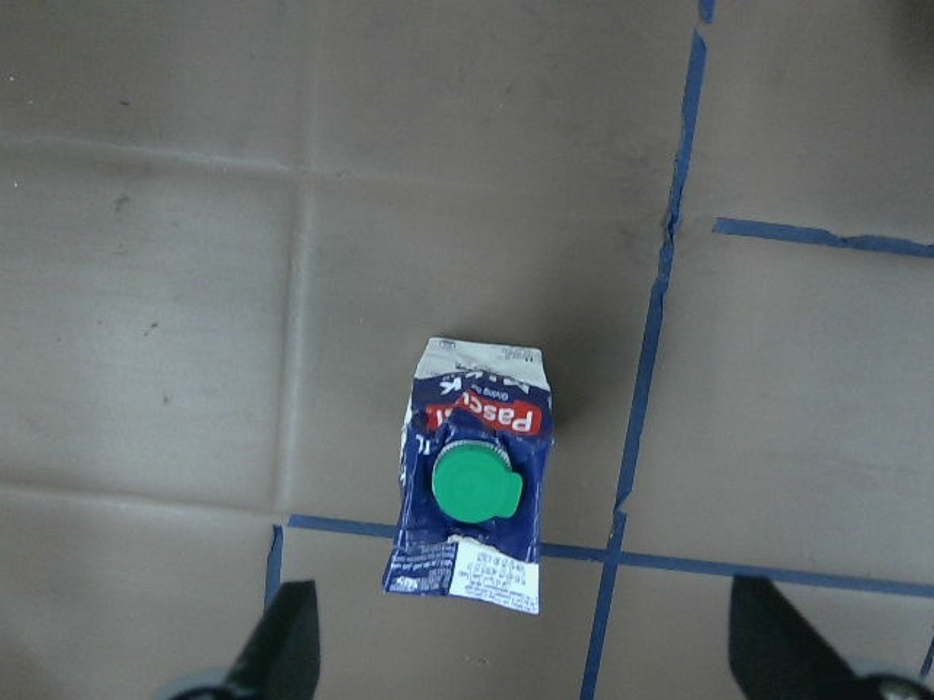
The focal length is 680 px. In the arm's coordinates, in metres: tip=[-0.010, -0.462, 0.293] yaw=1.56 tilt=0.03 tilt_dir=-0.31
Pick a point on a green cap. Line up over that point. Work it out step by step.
Green cap: pixel (475, 481)
Going straight down, the gripper lands at: (505, 465)
Error right in the picture ≈ -0.012 m
Error up in the picture ≈ -0.006 m
Picture right, in the arm's axes = (cos(yaw), sin(yaw)) = (cos(1.56), sin(1.56)) = (0.011, 1.000)
Picture up, in the arm's axes = (-sin(yaw), cos(yaw)) = (-1.000, 0.011)
Move = error right × picture right + error up × picture up = -0.012 × (0.011, 1.000) + (-0.006) × (-1.000, 0.011) = (0.006, -0.012) m
New position = tip + move = (-0.010, -0.462) + (0.006, -0.012) = (-0.004, -0.474) m
Distance to move = √(0.006² + (-0.012)²) = 0.013 m
Lined up to begin with (within 0.02 m)? 0.013 < 0.02, so yes
